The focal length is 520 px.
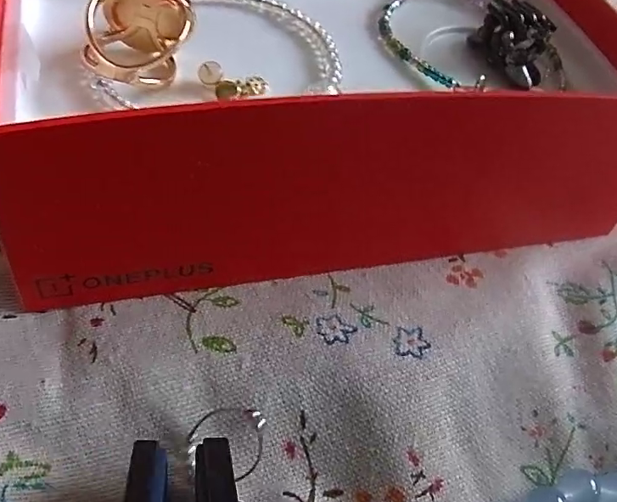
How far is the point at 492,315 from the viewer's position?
0.519ft

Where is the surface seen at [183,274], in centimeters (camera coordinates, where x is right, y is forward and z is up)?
(-2.9, 14.1, -0.5)

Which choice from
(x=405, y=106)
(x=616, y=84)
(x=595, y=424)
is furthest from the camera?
(x=616, y=84)

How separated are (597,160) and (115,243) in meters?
0.125

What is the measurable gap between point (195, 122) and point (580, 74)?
0.440 feet

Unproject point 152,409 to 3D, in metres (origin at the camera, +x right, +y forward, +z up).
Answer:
(-0.033, 0.126, -0.034)

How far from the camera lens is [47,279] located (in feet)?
0.421

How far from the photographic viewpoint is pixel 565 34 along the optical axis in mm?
186

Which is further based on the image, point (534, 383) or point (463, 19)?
point (463, 19)

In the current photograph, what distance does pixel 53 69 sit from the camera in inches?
5.32

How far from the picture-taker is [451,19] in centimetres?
18.4

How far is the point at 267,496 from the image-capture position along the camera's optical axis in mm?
119

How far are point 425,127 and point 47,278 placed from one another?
8.8cm

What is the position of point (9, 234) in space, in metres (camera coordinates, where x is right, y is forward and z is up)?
(-0.060, 0.114, 0.004)

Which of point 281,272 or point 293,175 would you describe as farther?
point 281,272

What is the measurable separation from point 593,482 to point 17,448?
0.446 ft

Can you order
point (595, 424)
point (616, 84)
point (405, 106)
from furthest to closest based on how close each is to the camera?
point (616, 84) → point (595, 424) → point (405, 106)

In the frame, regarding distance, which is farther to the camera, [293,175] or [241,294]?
[241,294]

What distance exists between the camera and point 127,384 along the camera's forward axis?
5.07 inches

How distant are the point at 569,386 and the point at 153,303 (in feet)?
0.358

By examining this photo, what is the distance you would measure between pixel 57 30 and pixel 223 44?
44 mm

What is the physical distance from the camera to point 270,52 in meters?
0.156

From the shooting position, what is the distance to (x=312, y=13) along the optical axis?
17.0cm
